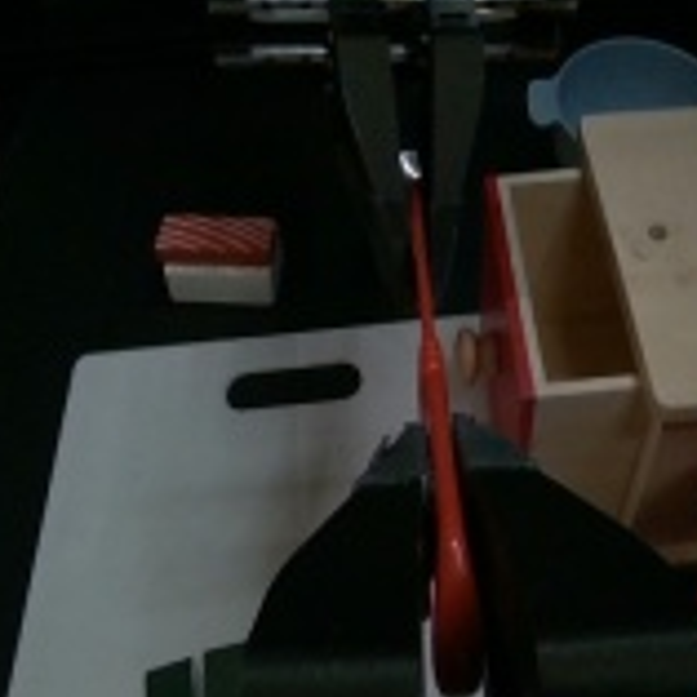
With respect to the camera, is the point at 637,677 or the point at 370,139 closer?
the point at 637,677

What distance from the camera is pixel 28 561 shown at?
0.355m

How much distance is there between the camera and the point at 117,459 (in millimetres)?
379

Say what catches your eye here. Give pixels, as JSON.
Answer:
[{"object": "knife", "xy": [423, 384]}]

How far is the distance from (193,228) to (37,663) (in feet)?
0.633

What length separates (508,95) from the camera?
0.512 metres

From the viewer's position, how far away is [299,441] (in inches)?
14.80

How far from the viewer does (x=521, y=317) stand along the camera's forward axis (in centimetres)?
26.9

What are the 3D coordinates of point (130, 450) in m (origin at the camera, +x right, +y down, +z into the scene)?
(-0.115, 0.041, 0.381)

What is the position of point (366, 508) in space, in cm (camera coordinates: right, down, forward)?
(0.3, 1.9, 10.7)

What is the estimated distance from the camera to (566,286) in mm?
351

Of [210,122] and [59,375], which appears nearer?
[59,375]

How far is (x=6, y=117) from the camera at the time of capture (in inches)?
21.06

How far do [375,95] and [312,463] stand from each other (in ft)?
0.589

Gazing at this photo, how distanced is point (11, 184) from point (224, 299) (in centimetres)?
18.3

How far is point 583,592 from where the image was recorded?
80 millimetres

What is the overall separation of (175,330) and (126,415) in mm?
49

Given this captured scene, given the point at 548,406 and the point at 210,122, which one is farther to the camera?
the point at 210,122
